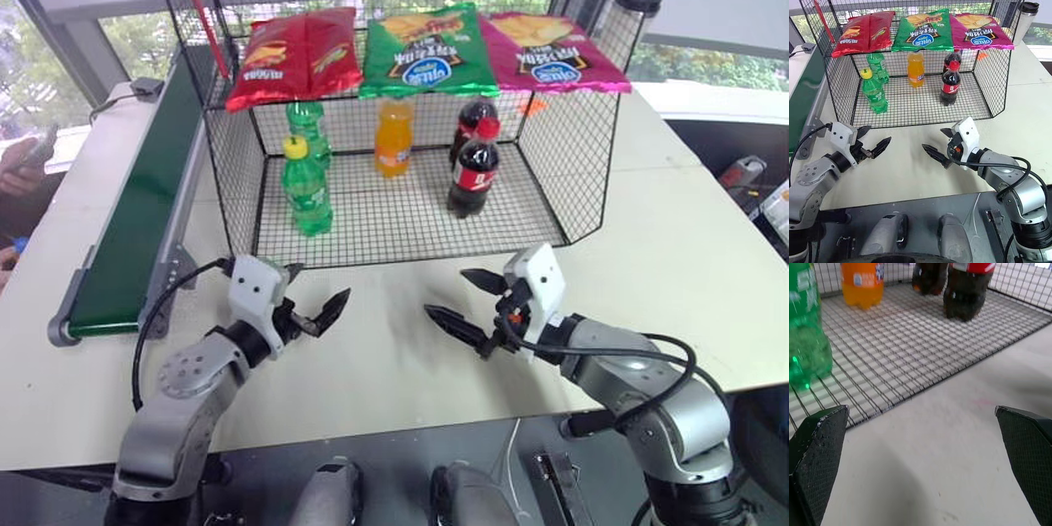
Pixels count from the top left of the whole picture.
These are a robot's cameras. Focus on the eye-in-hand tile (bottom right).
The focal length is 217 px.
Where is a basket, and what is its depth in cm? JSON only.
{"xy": [909, 351], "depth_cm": 25.4}
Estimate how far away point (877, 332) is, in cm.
28.1
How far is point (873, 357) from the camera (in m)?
0.241
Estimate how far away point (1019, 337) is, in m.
0.298
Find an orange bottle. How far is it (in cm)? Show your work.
Position in the image: (862, 283)
Opposite edges: (842, 286), (883, 286)
Size in the image = 883 - 842 = 41 px
True size ≈ 5.8 cm
Depth = focal length · true size / size in the image = 217 · 5.8 / 41 = 30.7 cm
